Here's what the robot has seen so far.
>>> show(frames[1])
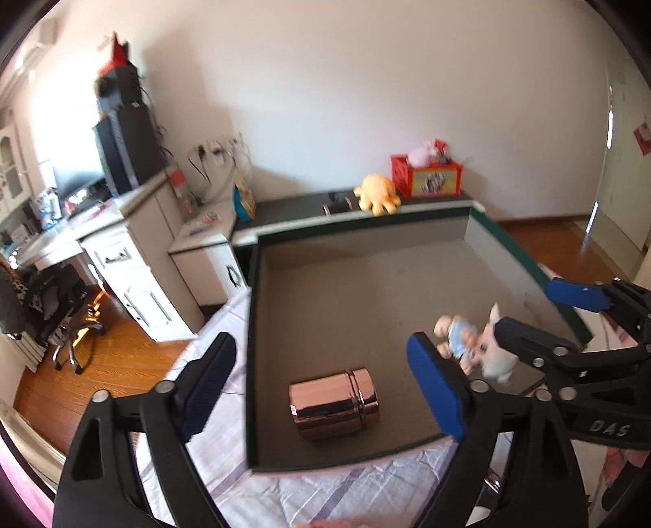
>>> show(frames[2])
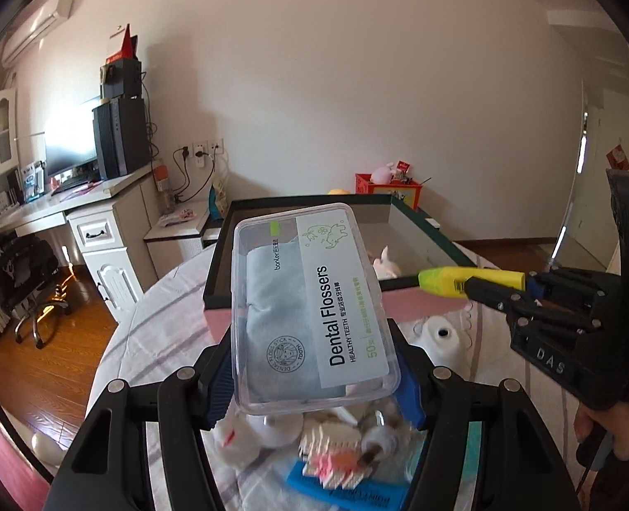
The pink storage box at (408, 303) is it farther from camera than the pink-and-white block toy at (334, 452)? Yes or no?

yes

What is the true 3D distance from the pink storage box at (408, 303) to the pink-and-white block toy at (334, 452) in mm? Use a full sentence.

Between the pink storage box at (408, 303) and the pink-and-white block toy at (334, 452), the distance is 162 millimetres.

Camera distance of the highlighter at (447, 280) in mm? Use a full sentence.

The highlighter at (447, 280) sits 184 millimetres from the camera.

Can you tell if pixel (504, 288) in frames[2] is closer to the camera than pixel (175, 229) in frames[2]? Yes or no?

yes

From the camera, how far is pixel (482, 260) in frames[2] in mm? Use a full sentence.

The distance between the camera and pixel (482, 260) in frames[2] comes out to 353 millimetres.

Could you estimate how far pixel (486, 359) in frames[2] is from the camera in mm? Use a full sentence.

The distance between the lens and pixel (486, 359) in frames[2] is 196 millimetres.

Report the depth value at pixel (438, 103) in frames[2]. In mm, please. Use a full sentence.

The z-distance from the camera to pixel (438, 103) in frames[2] is 1226 millimetres.

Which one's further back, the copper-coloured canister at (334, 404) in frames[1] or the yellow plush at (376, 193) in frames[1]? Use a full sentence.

When the copper-coloured canister at (334, 404) in frames[1] and the yellow plush at (376, 193) in frames[1] are compared by camera distance, the farther is the yellow plush.

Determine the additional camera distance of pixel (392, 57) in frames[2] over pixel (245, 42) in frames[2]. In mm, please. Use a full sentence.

The depth gap between pixel (245, 42) in frames[2] and the farther pixel (392, 57) in frames[2] is 140 millimetres.

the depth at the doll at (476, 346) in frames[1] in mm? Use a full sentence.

Measured from the camera, the doll at (476, 346) in frames[1] is 154 millimetres away.

